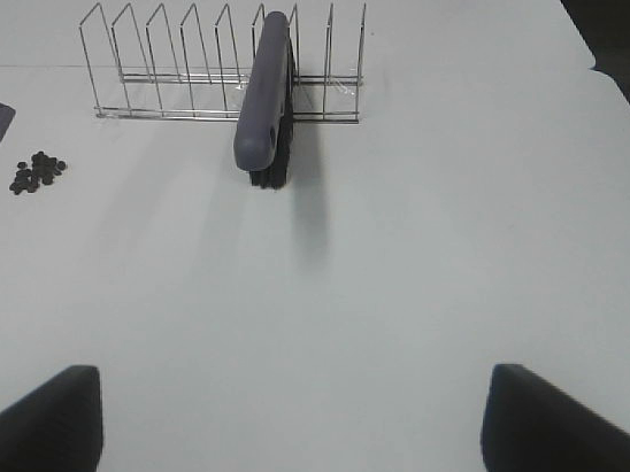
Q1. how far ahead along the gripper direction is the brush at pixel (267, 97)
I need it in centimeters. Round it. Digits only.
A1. 36

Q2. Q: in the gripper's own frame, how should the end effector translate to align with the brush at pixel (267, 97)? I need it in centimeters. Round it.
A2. left 1, then up 3

